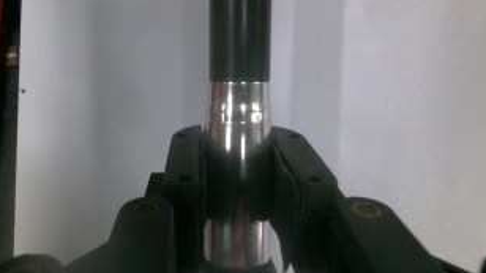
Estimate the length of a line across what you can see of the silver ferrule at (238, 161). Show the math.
Actual size ≈ 4.4 cm
Opposite edges: (238, 82), (238, 267)
Size in pixels = 267 - 82 = 185 px
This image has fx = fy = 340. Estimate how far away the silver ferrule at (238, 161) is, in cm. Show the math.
Distance from the camera = focal length · actual size / size in pixels = 340 · 4.4 / 185 = 8.1 cm
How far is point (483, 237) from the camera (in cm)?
14.4
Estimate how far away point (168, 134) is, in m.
0.153
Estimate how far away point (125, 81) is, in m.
0.153
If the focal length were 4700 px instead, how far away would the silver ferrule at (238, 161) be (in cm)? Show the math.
Distance from the camera = focal length · actual size / size in pixels = 4700 · 4.4 / 185 = 111.8 cm
